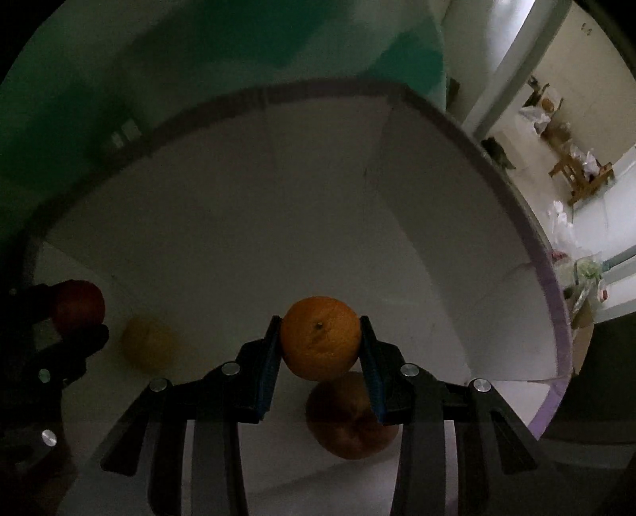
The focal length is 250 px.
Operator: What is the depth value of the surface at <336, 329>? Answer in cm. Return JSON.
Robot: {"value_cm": 9.7}
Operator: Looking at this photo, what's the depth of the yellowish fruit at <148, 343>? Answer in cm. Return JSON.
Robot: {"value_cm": 14.4}
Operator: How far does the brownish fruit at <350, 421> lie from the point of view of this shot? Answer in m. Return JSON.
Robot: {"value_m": 0.125}
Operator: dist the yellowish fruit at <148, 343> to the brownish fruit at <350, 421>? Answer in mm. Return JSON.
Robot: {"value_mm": 152}
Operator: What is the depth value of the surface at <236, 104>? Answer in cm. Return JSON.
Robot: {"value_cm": 12.1}
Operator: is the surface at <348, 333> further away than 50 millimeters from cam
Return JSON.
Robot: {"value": true}
